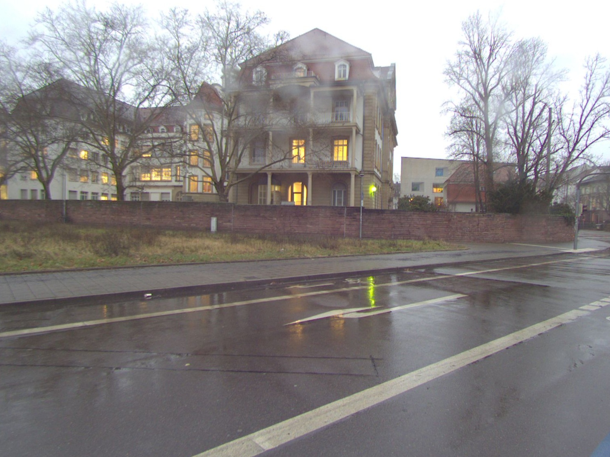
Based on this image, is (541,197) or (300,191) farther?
(300,191)

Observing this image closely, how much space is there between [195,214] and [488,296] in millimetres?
28490

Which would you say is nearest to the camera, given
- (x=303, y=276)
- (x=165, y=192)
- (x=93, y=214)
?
(x=303, y=276)

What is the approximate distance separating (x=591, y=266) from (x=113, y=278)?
54.5 feet

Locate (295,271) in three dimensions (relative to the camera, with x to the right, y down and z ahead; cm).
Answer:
(-27, 116, 1142)

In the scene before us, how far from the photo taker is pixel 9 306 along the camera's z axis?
268 inches

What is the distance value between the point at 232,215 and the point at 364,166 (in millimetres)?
16576

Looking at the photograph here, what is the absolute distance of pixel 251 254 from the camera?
1405 centimetres

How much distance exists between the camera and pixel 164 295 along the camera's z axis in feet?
27.7

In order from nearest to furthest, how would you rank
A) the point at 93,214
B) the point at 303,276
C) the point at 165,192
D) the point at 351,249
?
the point at 303,276, the point at 351,249, the point at 93,214, the point at 165,192

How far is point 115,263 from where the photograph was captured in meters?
10.8

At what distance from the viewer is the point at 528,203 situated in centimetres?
3208

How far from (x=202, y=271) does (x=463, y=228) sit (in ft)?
83.4

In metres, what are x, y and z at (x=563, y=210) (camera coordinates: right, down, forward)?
(23.77, -1.62, 37.16)

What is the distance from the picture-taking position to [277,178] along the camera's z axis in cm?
4520

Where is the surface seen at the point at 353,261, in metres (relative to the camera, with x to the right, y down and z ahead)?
(1.69, 1.13, 14.22)

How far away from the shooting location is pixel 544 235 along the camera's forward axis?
1358 inches

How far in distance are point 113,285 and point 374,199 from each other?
37039 millimetres

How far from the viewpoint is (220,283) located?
30.8 ft

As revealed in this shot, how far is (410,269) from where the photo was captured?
45.3 ft

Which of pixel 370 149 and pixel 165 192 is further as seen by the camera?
pixel 165 192

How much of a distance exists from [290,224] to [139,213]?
14.2 m

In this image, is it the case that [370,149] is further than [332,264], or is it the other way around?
[370,149]
